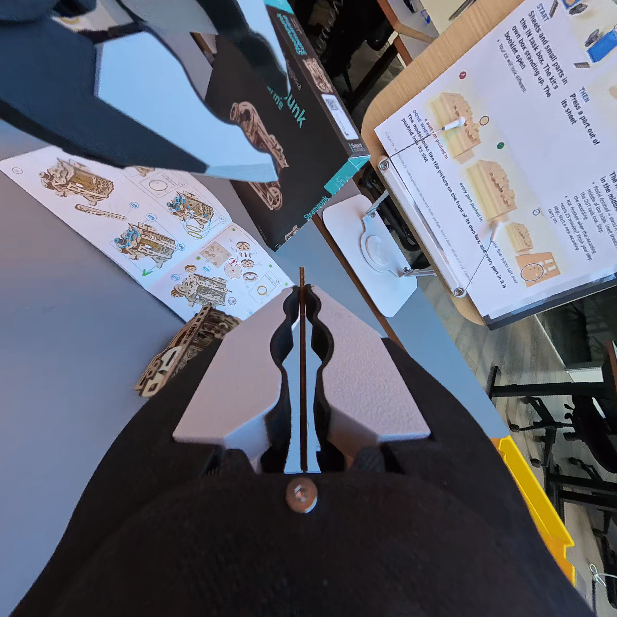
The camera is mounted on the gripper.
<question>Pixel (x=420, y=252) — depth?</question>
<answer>Roughly 2260 millimeters from the viewpoint.</answer>
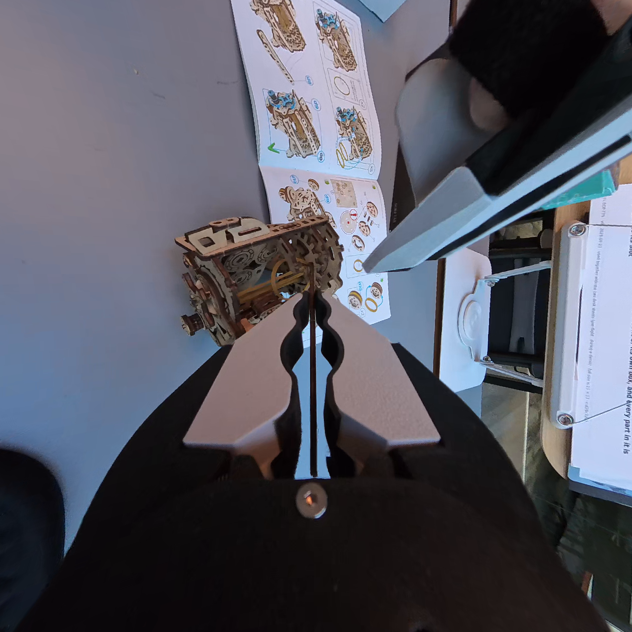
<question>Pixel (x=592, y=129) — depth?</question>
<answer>Roughly 60 millimeters from the viewpoint.</answer>
